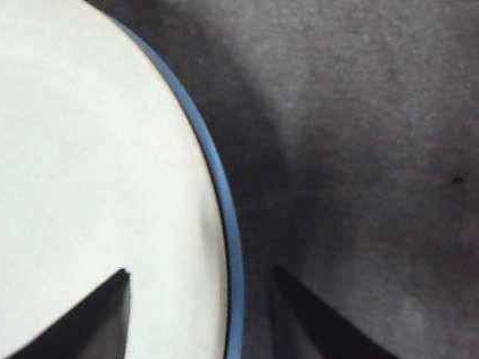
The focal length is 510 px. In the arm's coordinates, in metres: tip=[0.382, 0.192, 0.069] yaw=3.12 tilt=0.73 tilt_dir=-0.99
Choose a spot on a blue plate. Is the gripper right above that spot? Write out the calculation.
Blue plate: at (236, 266)
Where the gripper would land: (217, 284)
Error right in the picture ≈ 0.006 m
Error up in the picture ≈ 0.004 m
Picture right, in the arm's axes = (cos(yaw), sin(yaw)) = (cos(3.12), sin(3.12)) = (-1.000, 0.022)
Picture up, in the arm's axes = (-sin(yaw), cos(yaw)) = (-0.022, -1.000)
Move = error right × picture right + error up × picture up = 0.006 × (-1.000, 0.022) + 0.004 × (-0.022, -1.000) = (-0.006, -0.004) m
Target = tip + move = (0.382, 0.192) + (-0.006, -0.004) = (0.376, 0.188) m
Distance to move = √((-0.006)² + (-0.004)²) = 0.007 m
Lined up (within 0.02 m)? 0.007 < 0.02, so yes
